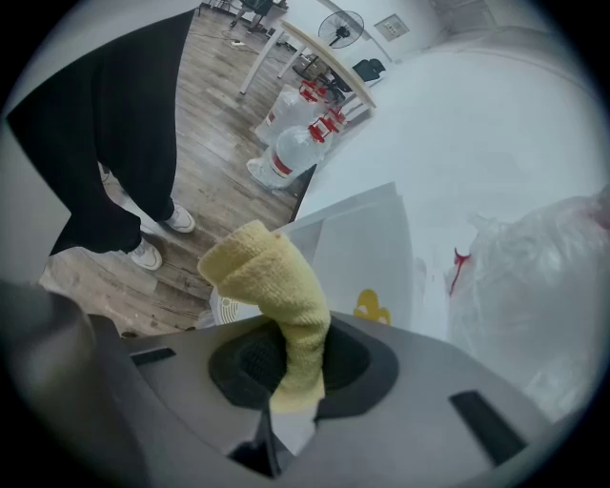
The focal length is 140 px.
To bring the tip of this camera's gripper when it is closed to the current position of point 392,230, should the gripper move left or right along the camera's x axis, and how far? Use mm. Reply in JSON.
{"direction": "right", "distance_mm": 79}

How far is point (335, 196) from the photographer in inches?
29.08

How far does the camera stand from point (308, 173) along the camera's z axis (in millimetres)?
1201

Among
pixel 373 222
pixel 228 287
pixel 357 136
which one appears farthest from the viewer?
pixel 357 136

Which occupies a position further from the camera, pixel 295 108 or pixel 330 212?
pixel 295 108

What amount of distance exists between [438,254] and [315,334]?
0.371 meters

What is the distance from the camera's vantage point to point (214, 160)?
0.737 m

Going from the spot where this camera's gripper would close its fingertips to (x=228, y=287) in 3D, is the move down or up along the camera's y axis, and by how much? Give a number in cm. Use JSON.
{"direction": "up", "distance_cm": 2.7}

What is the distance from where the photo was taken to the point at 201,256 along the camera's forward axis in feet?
2.100

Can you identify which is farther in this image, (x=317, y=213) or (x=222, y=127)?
(x=222, y=127)

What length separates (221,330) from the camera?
68mm

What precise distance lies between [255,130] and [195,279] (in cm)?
111.2

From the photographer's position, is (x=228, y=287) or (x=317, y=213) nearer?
(x=228, y=287)

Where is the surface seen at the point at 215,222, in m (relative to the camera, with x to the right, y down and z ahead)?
(-0.494, -0.095, 0.711)

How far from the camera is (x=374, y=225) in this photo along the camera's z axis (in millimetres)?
128

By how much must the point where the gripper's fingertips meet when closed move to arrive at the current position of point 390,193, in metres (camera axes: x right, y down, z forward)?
(0.092, -0.101, 0.024)

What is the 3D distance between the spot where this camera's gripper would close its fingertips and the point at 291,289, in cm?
4.1

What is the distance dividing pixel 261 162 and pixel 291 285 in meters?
1.016

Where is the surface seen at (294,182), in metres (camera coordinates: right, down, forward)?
(-0.099, -0.460, 1.109)

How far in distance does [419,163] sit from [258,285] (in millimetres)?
652

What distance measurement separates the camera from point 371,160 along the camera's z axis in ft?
2.152

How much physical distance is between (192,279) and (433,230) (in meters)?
0.969

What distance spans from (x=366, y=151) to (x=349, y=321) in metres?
0.918

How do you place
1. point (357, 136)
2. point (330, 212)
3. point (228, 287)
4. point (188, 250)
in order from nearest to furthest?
point (228, 287) → point (330, 212) → point (188, 250) → point (357, 136)

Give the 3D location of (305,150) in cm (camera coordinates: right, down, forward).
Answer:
(-0.5, -47.6, 69.3)

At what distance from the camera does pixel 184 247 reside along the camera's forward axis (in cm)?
59.2

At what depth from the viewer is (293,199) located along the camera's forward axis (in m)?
1.074
